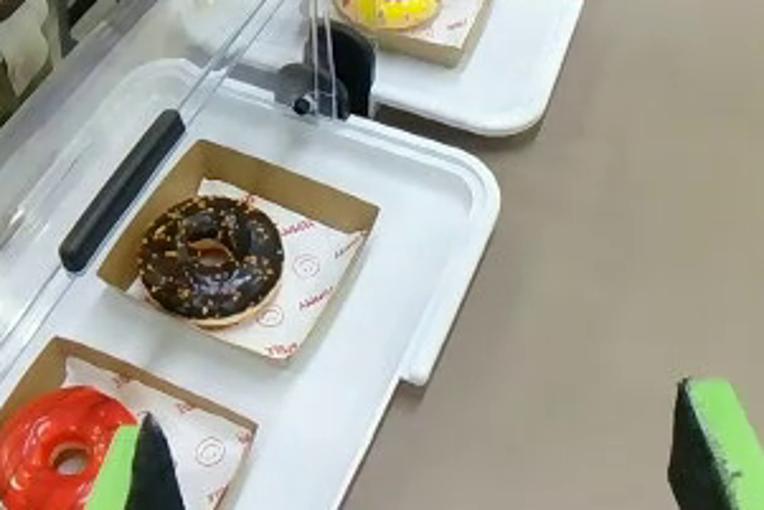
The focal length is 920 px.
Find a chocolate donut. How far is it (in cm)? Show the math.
Location: (209, 255)
Edges: (140, 261), (283, 261)
Size in the image = 283 - 140 = 143 px
True size: about 9.1 cm
Depth = focal length * true size / size in the image = 920 * 9.1 / 143 = 58.5 cm
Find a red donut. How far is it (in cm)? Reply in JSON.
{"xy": [74, 419], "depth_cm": 49.5}
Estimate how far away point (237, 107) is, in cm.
68.7
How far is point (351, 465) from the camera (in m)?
0.50
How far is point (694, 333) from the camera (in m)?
0.58
